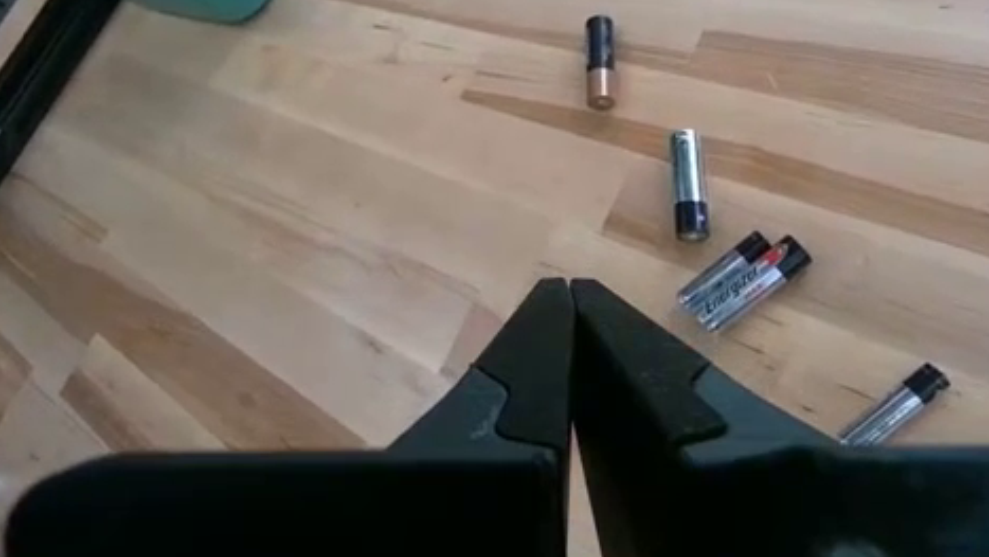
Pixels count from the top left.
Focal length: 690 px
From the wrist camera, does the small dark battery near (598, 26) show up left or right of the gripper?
Right.
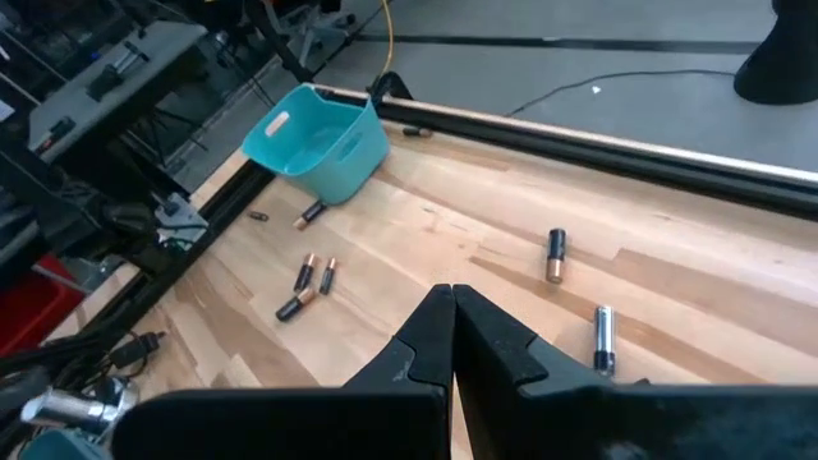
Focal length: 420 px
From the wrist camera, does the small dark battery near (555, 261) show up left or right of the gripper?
Right.
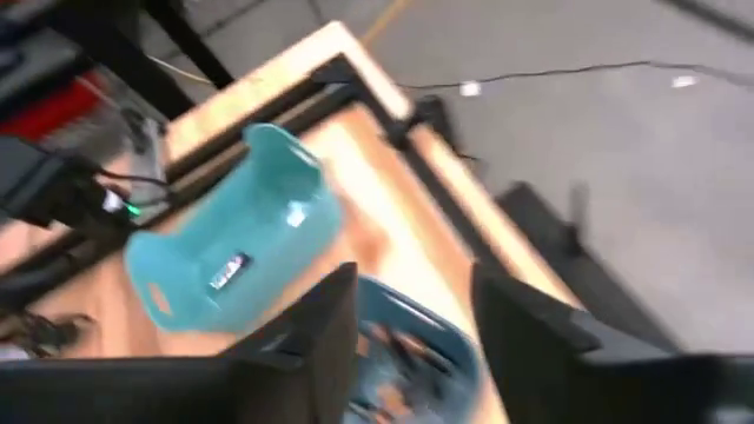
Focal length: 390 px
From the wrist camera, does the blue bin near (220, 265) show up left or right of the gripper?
Left.
